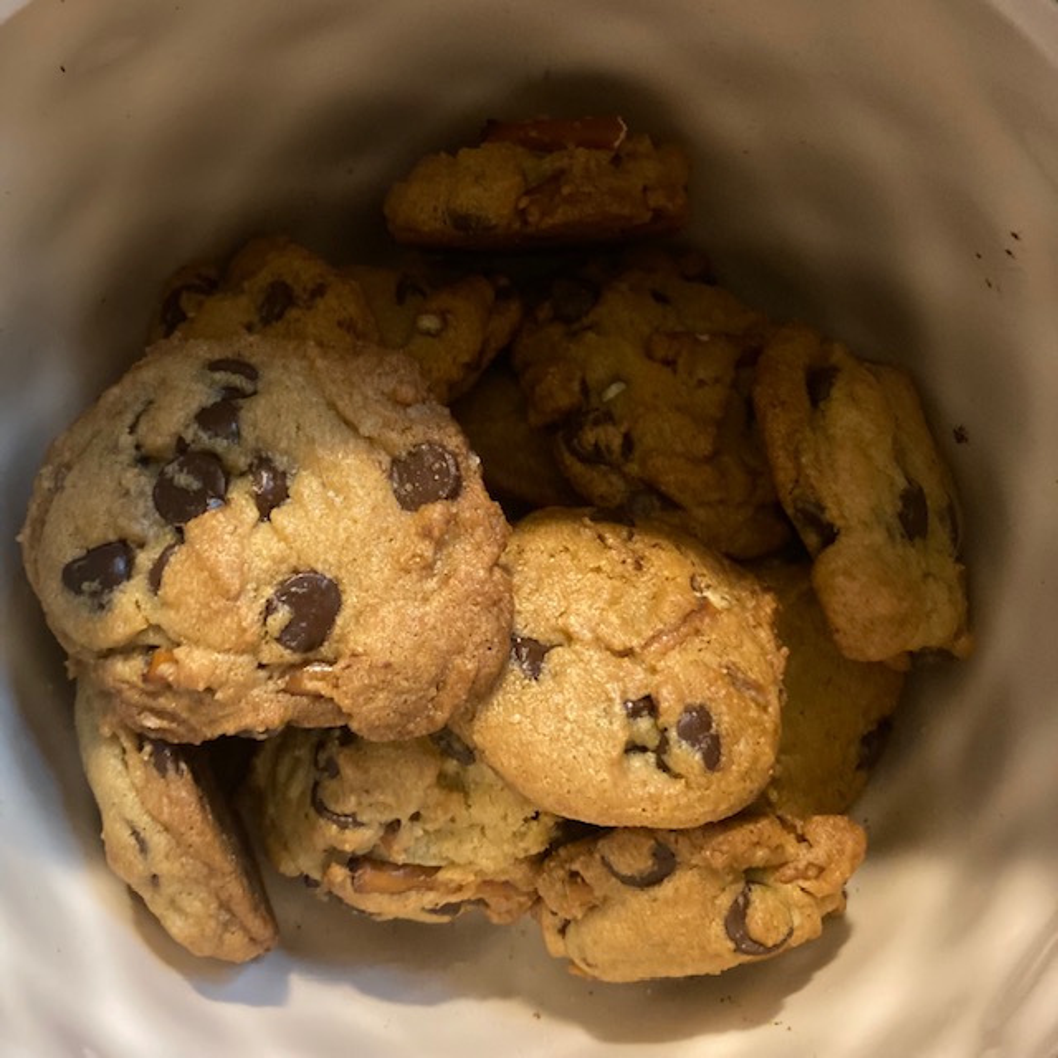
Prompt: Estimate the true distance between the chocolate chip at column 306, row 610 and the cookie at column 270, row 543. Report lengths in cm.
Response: 1.0 cm

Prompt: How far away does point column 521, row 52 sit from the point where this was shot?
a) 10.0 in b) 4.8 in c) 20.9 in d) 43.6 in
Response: a

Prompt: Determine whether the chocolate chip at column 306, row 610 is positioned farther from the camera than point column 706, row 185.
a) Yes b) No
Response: b

